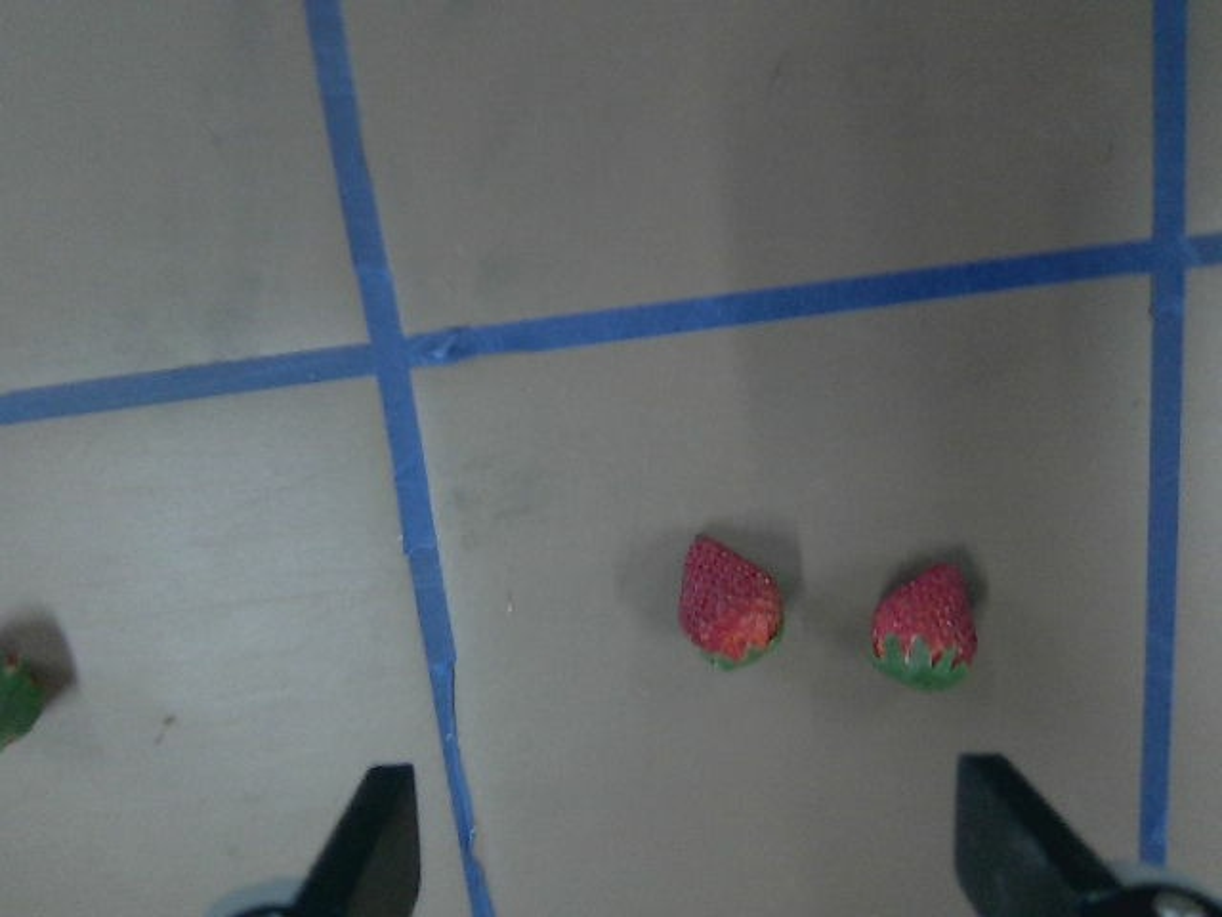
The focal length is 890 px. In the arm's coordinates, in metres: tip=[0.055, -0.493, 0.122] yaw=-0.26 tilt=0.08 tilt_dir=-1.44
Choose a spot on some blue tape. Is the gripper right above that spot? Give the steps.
Blue tape: pixel (329, 42)
Where the gripper would land: (643, 570)
Error right in the picture ~ -0.085 m
Error up in the picture ~ 0.159 m
Picture right, in the arm's axes = (cos(yaw), sin(yaw)) = (cos(-0.26), sin(-0.26)) = (0.966, -0.257)
Picture up, in the arm's axes = (-sin(yaw), cos(yaw)) = (0.257, 0.966)
Move = error right * picture right + error up * picture up = -0.085 * (0.966, -0.257) + 0.159 * (0.257, 0.966) = (-0.041, 0.175) m
Target = tip + move = (0.055, -0.493) + (-0.041, 0.175) = (0.014, -0.318) m
Length of the move = sqrt((-0.041)**2 + 0.175**2) = 0.180 m
Lined up (within 0.02 m)? 0.180 >= 0.02, so no
